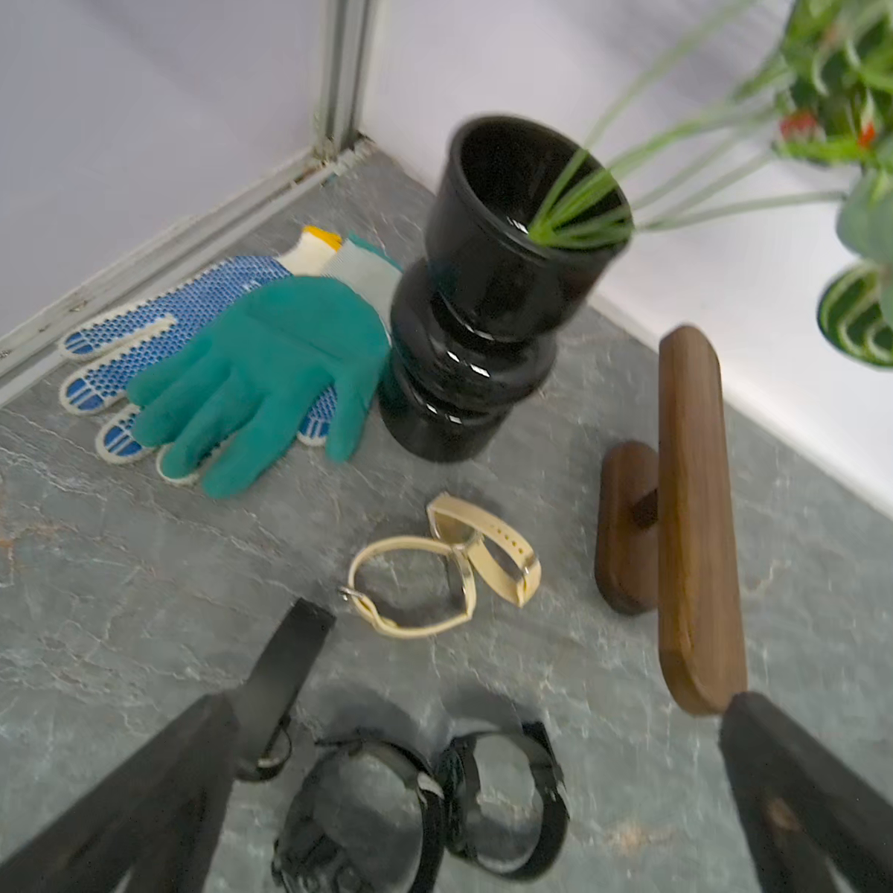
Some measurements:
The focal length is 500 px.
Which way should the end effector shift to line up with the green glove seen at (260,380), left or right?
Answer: Left
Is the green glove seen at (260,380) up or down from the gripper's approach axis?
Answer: Down
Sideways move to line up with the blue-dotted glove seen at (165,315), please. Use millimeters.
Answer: Left by 198 mm
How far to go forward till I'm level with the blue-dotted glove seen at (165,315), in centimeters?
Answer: 26.4 cm
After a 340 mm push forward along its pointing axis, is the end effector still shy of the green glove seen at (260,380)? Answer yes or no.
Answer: No
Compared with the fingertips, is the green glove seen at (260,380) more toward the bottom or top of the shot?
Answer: Top
